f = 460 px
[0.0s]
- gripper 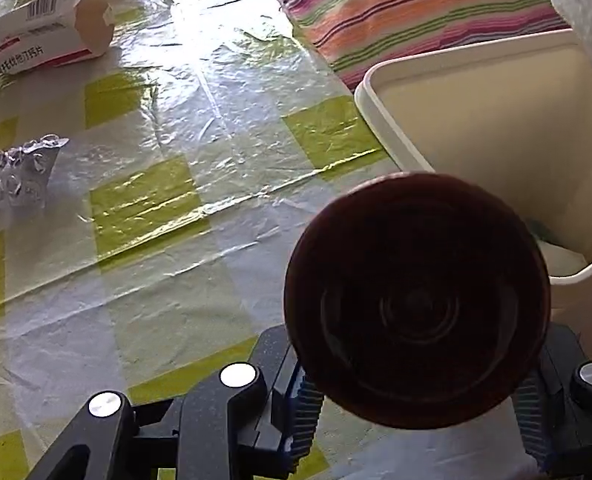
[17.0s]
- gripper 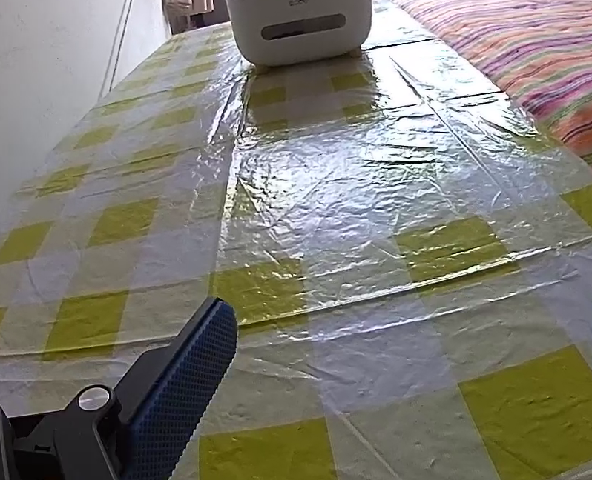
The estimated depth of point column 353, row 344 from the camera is 21 cm.
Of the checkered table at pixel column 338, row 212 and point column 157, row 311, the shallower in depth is point column 157, row 311.
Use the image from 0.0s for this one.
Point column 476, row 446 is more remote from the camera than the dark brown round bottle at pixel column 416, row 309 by 4 cm.
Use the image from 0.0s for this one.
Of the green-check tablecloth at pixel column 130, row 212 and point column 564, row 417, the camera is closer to point column 564, row 417.
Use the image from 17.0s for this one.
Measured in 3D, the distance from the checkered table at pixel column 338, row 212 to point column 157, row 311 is 13 cm.
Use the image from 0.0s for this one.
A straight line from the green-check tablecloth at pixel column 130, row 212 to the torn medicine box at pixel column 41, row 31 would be 18 cm long.
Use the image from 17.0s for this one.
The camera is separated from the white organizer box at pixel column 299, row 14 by 54 cm.
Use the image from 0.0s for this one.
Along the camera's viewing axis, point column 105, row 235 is 21 cm out.
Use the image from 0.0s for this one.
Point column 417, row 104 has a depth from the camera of 27 cm.
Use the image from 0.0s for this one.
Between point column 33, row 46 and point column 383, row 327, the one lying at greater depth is point column 33, row 46.
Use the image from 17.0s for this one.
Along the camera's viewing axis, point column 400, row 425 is 17 cm out.
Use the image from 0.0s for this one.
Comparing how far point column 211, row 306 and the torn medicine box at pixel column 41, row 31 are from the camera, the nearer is point column 211, row 306.
